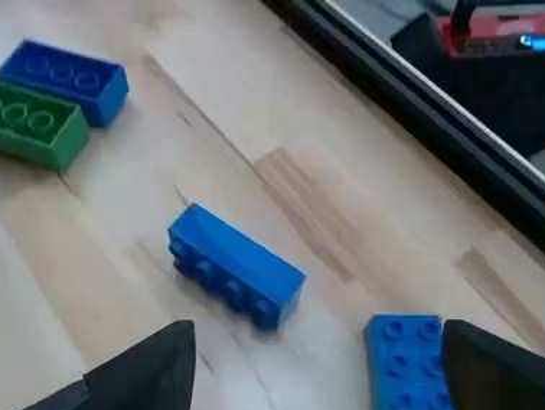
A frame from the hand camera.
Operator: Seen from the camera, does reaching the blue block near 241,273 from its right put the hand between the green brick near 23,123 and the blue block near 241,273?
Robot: No.
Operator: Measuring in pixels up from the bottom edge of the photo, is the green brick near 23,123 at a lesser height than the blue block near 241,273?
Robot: No.
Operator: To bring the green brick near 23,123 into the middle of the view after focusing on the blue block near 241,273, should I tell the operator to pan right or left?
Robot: Left.
